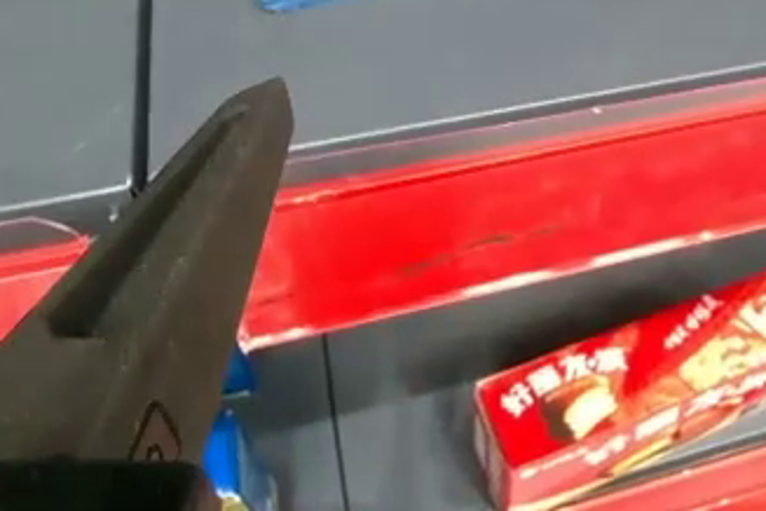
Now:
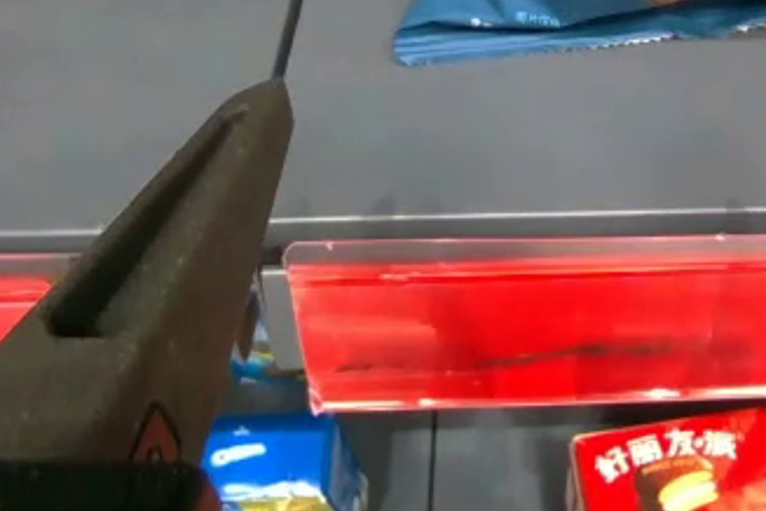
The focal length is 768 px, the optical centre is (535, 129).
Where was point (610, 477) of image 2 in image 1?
[517, 411]
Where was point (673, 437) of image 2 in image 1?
[568, 363]
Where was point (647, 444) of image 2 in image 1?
[545, 374]
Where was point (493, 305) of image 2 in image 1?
[404, 210]
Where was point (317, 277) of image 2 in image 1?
hidden
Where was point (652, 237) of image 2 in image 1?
[537, 123]
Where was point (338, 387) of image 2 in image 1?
[265, 322]
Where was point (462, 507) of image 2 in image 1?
[376, 485]
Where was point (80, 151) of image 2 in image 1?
out of view
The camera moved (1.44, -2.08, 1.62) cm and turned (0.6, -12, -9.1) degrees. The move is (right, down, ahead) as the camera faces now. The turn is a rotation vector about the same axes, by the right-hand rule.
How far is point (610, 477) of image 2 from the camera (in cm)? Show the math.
Match in image 1: (517, 411)
Lens distortion: small
Corrected for the turn = (517, 411) rotated by (-0.6, 12, 9.1) degrees = (633, 430)
Parallax in y = 430 - 477 = -47 px
Pixels from centre = 430 - 129 = 301 px
Depth = (focal length * move down - pixels from centre * move ahead) / parallax = (768 * (-2.08) - 301 * 1.62) / (-47) = (-1597.44 - 487.62) / (-47) = -2085.06 / (-47) = 44.4 cm
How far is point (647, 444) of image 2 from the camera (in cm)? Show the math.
Match in image 1: (545, 374)
Lens distortion: small
Corrected for the turn = (545, 374) rotated by (-0.6, 12, 9.1) degrees = (667, 399)
Parallax in y = 399 - 444 = -45 px
Pixels from centre = 399 - 129 = 270 px
Depth = (focal length * move down - pixels from centre * move ahead) / parallax = (768 * (-2.08) - 270 * 1.62) / (-45) = (-1597.44 - 437.4) / (-45) = -2034.84 / (-45) = 45.2 cm
